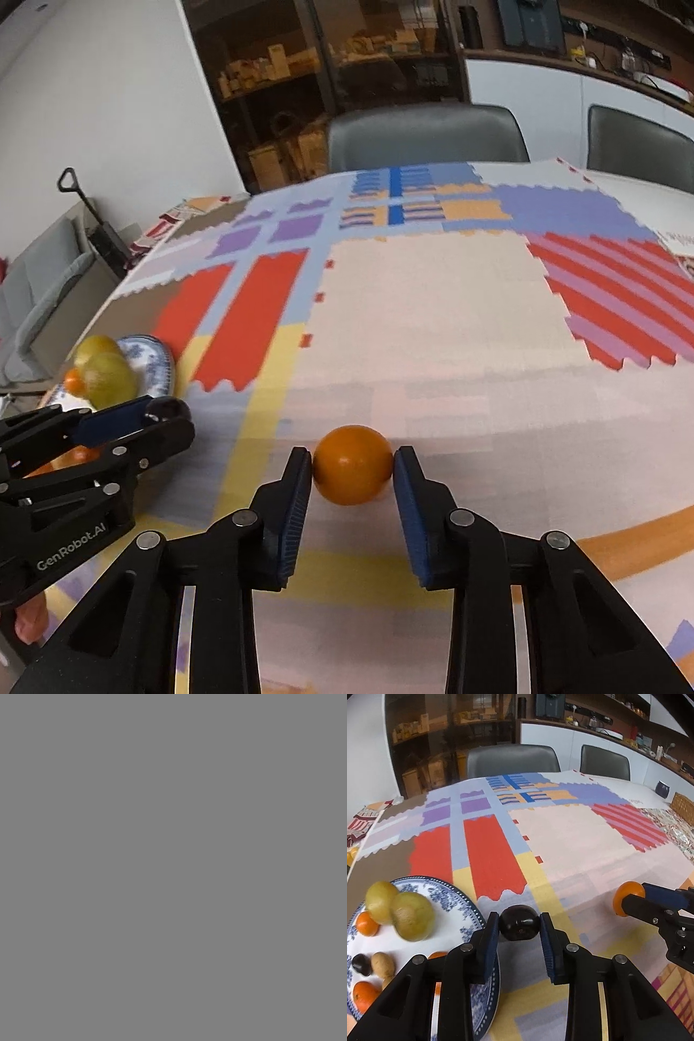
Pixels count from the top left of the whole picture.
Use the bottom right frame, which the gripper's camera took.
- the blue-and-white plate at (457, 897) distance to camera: 0.163 metres
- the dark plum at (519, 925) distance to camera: 0.108 metres
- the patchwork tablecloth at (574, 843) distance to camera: 0.247 metres
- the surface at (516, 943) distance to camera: 0.145 metres
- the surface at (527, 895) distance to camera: 0.182 metres
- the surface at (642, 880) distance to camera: 0.200 metres
